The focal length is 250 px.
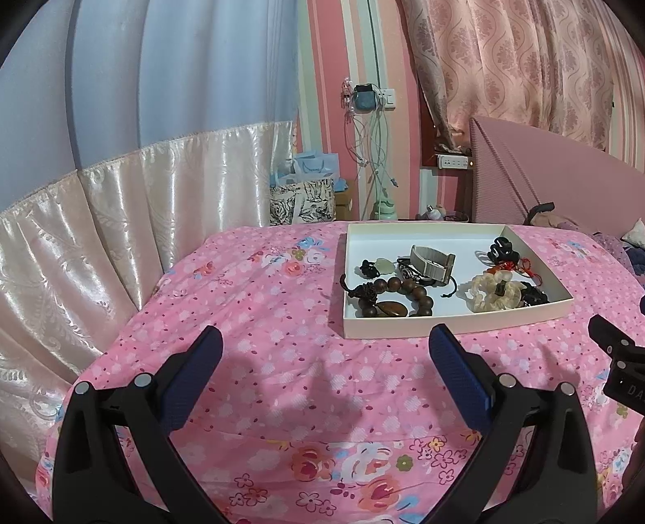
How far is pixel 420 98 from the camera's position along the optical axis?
0.857 m

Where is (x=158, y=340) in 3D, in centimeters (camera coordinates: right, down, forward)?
(-21.4, 10.3, 26.7)

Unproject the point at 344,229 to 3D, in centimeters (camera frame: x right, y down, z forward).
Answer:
(4.4, -6.5, 49.9)

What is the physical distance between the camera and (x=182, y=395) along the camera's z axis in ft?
0.224

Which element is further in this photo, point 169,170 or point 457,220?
point 457,220

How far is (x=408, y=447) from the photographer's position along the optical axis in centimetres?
15.6

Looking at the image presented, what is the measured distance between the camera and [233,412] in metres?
0.195

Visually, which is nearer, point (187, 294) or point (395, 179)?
point (187, 294)

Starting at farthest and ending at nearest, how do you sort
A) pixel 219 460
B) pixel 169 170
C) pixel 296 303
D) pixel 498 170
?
pixel 498 170
pixel 169 170
pixel 296 303
pixel 219 460

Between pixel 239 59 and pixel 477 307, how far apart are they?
69.7 cm

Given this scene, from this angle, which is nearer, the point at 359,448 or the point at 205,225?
the point at 359,448

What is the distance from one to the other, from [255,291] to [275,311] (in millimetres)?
56

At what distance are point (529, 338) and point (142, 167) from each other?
2.129 feet

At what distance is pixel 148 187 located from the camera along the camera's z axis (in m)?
0.373

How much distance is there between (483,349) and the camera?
0.227 metres

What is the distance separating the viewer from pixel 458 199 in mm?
1068

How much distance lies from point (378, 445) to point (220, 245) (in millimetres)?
457

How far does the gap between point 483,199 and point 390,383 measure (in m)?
1.006

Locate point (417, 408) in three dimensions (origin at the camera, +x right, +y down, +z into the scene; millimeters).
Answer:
(84, 132, 187)

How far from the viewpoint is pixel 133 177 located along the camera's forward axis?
295 millimetres

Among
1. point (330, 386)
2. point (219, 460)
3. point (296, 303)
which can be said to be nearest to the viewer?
point (219, 460)

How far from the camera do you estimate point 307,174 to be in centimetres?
102.4

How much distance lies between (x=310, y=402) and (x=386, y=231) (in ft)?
1.084
